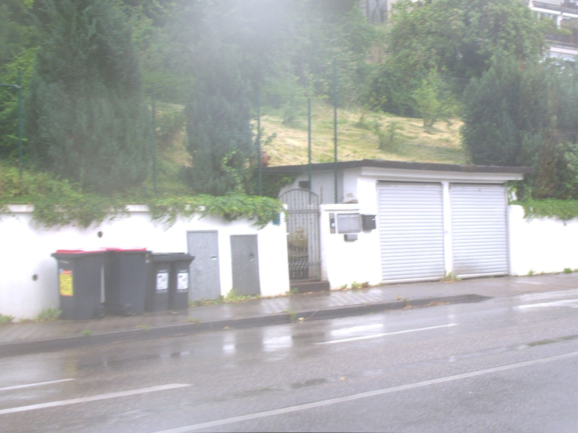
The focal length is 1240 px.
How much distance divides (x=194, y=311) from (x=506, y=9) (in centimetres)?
1919

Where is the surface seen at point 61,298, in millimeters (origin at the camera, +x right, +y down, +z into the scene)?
(-3412, 1229, 18564)

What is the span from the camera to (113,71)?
2016cm

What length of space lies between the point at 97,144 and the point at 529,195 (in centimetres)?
1340

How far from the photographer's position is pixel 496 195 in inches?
1120

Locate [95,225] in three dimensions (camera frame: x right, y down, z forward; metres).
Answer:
(-3.00, 0.14, 19.20)

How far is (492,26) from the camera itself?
37.0m

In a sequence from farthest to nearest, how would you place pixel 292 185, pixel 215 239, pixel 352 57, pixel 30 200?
pixel 352 57, pixel 292 185, pixel 215 239, pixel 30 200

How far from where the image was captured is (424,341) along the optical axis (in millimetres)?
13914

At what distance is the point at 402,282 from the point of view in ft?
84.3

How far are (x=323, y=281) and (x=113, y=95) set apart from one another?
6007 millimetres

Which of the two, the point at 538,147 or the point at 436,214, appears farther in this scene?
the point at 538,147

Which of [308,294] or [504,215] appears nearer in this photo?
[308,294]

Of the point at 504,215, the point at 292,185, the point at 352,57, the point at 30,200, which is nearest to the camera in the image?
the point at 30,200

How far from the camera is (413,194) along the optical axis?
85.6 ft

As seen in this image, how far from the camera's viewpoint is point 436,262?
26533mm

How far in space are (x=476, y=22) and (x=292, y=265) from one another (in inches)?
678

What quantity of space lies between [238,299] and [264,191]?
5.39 m

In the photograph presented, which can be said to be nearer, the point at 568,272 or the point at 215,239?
the point at 215,239

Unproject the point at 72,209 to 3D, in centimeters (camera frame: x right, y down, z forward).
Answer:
(-329, -11, 1880)

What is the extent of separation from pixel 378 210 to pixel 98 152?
734cm

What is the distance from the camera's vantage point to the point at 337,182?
83.7 feet

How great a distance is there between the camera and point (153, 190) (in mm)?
24594
